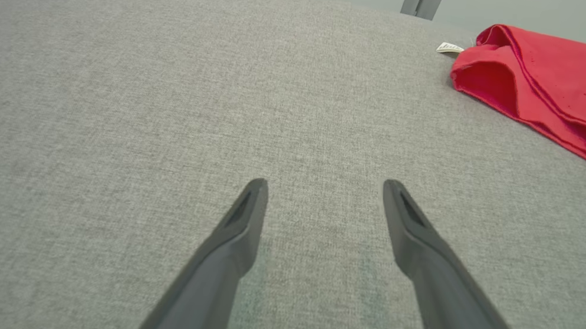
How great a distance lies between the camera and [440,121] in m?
0.194

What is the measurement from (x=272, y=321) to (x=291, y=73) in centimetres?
16.1

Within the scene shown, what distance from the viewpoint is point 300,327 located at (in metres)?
0.112

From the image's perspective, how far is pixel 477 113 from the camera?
0.205 m

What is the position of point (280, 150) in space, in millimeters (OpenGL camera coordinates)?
(-6, 8, -164)

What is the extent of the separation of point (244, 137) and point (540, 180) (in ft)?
0.619

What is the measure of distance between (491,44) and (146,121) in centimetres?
32.0

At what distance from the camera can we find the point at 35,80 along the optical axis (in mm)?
180

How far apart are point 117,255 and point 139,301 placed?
0.072 feet

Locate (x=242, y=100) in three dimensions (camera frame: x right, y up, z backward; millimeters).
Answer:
(-31, 40, -185)

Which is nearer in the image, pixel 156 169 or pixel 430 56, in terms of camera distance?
pixel 156 169

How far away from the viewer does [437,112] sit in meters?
0.200

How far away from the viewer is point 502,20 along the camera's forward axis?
59.2cm

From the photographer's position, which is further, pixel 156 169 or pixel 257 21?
pixel 257 21

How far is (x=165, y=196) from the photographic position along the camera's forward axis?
140 mm

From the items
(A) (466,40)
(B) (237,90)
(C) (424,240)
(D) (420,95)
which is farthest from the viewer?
(A) (466,40)

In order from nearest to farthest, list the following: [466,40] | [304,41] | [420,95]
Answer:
1. [420,95]
2. [304,41]
3. [466,40]

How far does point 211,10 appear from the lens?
0.262m

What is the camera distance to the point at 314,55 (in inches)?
9.04

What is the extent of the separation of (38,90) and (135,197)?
0.103 metres

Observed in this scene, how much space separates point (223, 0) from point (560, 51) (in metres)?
0.327

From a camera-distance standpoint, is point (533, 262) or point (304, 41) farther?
point (304, 41)

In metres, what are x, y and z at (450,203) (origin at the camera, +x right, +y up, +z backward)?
(0.088, -0.022, -0.153)
